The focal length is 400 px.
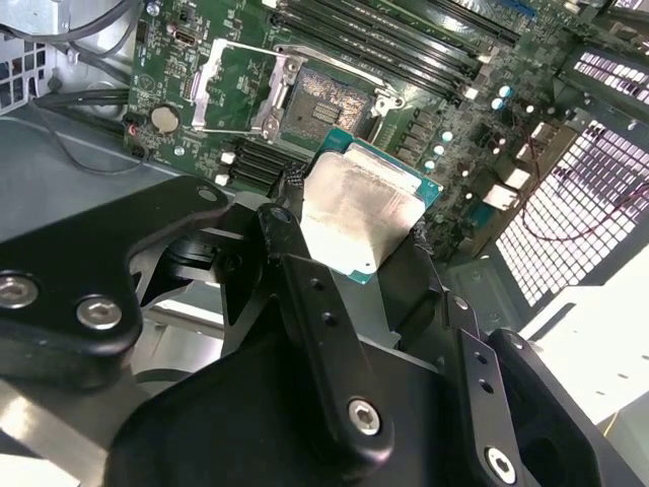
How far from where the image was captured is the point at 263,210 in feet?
0.368

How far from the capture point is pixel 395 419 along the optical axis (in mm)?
72

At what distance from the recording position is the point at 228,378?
6.6cm

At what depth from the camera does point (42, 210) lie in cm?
24.5

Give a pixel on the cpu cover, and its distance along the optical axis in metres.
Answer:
[240,85], 0.296 metres

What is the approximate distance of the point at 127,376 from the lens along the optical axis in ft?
0.203

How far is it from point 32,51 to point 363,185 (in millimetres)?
279

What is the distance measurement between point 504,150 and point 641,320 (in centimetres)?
30.7

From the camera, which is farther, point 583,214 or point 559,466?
point 583,214

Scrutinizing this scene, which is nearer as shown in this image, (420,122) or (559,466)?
(559,466)

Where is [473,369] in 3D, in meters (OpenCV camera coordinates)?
(0.032, 0.027, 0.085)

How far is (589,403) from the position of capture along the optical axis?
551 millimetres

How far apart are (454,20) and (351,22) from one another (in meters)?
0.068

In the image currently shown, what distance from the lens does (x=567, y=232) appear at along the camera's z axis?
0.844 ft

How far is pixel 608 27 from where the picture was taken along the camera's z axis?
0.216 m

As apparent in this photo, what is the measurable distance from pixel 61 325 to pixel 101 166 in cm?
28.8

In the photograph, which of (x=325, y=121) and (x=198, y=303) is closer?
(x=198, y=303)

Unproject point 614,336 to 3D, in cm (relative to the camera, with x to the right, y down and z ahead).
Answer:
(34.7, 11.3, 47.3)
